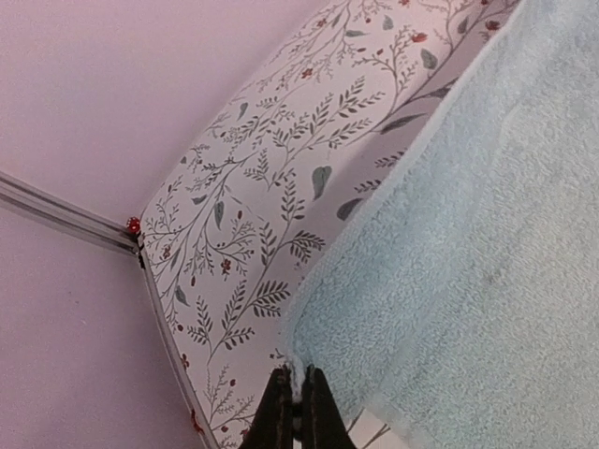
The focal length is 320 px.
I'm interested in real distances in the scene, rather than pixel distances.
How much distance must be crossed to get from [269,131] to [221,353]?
0.733ft

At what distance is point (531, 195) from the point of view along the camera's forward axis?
145 mm

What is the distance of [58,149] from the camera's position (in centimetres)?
32.5

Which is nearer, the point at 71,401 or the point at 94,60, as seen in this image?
the point at 71,401

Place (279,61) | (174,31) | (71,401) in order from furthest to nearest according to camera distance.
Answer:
(279,61) > (174,31) > (71,401)

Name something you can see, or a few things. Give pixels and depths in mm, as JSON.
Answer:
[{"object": "towel", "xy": [468, 253], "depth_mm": 163}]

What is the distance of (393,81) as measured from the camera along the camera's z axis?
0.848 ft

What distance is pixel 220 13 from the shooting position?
1.086ft

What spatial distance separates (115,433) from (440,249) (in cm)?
31.9

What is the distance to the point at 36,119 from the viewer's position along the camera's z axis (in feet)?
0.937

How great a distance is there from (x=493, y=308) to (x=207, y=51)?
402 millimetres

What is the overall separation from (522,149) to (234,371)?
268 millimetres

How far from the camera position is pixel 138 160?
0.401m

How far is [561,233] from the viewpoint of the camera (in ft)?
0.429

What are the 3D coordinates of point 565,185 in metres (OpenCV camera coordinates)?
(0.151, -0.019, 0.135)

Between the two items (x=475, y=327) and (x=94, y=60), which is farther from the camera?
(x=94, y=60)

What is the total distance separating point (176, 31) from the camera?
0.320m

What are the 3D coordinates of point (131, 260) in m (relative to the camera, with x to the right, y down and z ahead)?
(-0.254, 0.062, 0.444)
